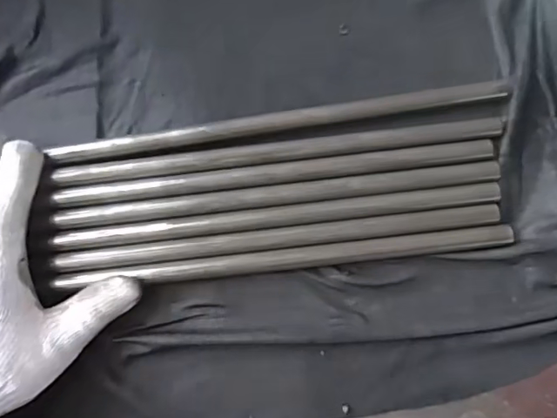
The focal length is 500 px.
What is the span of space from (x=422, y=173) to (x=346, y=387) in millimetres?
146

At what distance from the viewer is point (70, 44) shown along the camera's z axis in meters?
0.35

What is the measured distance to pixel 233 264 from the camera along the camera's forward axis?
0.32 meters

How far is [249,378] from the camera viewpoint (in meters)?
0.32

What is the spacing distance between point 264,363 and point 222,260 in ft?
0.23

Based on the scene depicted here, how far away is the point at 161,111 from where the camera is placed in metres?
0.35

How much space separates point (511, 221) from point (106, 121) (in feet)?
0.93

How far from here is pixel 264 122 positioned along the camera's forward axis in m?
0.33

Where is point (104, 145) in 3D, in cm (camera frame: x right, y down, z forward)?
(-11.6, -4.2, 33.2)

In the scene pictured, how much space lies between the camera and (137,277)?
0.31 meters

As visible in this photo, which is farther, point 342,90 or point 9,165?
point 342,90

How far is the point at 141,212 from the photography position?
328 mm

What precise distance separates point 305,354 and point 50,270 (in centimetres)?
17.1

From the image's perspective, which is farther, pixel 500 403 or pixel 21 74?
pixel 21 74

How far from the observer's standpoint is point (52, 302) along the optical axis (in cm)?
31.0

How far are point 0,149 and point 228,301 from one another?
0.572 ft

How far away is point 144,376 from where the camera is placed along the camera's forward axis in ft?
1.05

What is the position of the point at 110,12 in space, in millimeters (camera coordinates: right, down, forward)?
(-120, -140, 357)

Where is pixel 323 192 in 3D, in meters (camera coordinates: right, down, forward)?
(0.029, -0.011, 0.328)

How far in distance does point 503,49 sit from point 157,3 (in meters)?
0.24
